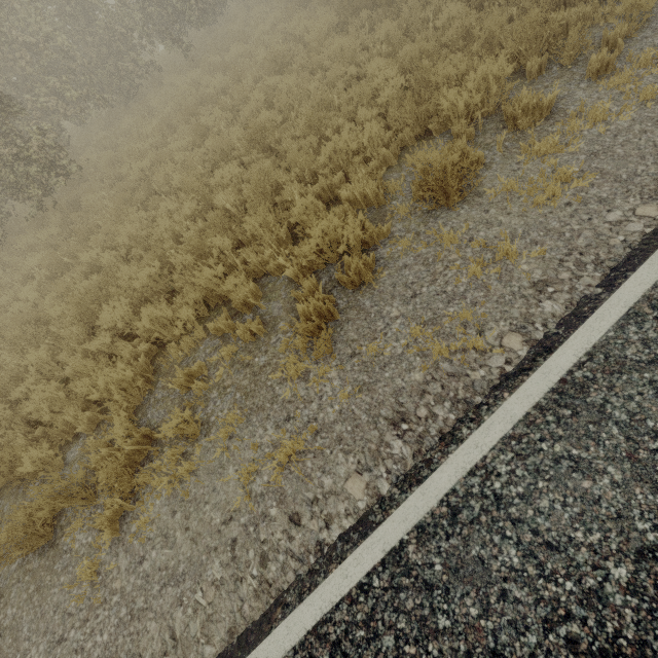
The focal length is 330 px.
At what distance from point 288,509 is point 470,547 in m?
1.58

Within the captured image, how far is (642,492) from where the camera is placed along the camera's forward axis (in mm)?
2115

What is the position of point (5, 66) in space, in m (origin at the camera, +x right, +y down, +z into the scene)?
(-10.16, -8.25, 10.34)

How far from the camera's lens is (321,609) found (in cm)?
245

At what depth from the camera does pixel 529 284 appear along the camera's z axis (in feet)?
11.1

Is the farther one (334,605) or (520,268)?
(520,268)

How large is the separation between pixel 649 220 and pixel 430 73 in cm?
440

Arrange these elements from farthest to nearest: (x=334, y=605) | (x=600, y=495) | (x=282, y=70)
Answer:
(x=282, y=70) → (x=334, y=605) → (x=600, y=495)

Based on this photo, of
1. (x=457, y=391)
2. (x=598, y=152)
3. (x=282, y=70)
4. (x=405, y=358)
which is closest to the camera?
(x=457, y=391)

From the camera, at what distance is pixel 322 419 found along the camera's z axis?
3.43m

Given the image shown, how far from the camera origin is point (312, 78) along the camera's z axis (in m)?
8.43

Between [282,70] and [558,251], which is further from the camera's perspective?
[282,70]

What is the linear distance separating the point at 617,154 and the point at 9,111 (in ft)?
39.7

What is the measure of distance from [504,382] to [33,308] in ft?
29.5

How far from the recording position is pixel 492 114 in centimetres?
510

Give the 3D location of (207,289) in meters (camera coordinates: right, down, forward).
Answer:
(-1.89, -0.61, 5.10)

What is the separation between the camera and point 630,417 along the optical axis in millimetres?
2354

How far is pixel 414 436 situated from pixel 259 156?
6759 millimetres

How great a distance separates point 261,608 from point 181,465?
172cm

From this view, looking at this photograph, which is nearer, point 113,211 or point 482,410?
point 482,410

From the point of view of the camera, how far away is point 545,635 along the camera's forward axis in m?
1.94

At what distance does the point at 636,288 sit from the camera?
2.83 metres

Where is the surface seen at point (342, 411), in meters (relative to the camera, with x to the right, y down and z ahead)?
(0.14, 0.85, 3.39)
